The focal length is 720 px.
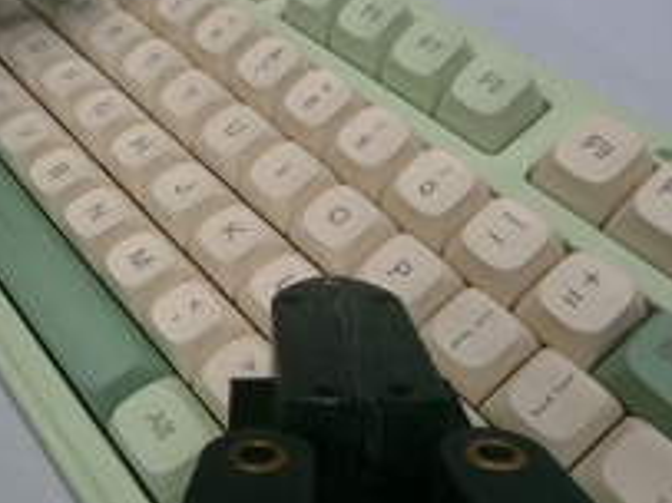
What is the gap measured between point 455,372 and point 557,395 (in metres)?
0.018

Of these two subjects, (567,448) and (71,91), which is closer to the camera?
(567,448)

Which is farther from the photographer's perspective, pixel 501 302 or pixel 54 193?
pixel 54 193

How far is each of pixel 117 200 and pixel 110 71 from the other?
5.2 cm

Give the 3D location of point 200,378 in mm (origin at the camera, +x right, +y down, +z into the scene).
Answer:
(-27, 25, 139)

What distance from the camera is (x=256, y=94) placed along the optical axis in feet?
0.594

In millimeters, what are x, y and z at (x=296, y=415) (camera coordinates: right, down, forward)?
(-4, 17, 73)

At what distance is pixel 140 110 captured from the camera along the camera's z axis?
0.605ft

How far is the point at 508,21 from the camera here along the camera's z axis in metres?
0.235

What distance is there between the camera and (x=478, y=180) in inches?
6.02

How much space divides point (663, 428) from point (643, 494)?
0.013 m

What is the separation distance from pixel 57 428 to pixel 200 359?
3.4 centimetres

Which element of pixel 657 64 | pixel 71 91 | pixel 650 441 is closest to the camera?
pixel 650 441

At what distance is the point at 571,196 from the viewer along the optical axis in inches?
6.02

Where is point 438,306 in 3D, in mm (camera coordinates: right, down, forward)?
(20, 11, 143)

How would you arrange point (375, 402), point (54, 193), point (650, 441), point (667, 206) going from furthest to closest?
point (54, 193) > point (667, 206) > point (650, 441) > point (375, 402)

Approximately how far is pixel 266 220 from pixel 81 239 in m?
0.043

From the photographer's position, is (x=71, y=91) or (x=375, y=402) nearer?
(x=375, y=402)

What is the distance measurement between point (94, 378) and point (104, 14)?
0.117 metres

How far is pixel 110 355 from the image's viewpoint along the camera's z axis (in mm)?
144

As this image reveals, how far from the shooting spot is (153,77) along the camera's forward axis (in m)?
0.188

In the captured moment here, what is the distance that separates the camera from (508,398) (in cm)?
13.0

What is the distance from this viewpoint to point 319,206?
0.158 meters
